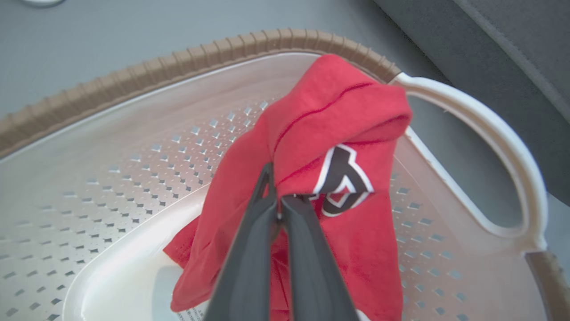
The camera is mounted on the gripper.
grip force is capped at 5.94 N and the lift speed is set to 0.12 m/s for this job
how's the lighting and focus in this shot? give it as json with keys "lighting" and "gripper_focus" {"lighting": "dim, soft and even", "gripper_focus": "blurry"}
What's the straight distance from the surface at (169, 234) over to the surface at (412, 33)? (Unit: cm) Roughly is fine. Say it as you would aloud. forty centimetres
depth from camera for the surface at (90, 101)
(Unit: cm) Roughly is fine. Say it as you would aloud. eight centimetres
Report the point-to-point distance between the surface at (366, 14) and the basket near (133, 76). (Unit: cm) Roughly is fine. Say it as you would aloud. forty-three centimetres
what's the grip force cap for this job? 5.94 N
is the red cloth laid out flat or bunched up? bunched up and folded over
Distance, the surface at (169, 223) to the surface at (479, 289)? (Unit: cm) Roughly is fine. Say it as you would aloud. twenty-three centimetres
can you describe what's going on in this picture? a dark gripper is reaching into a pale plastic basket with lots of small holes and a white handle, and its tips are at a piece of red fabric with a black and white design on it. the basket sits on a grey surface, with something dark grey and fabric-looking in the top right corner.
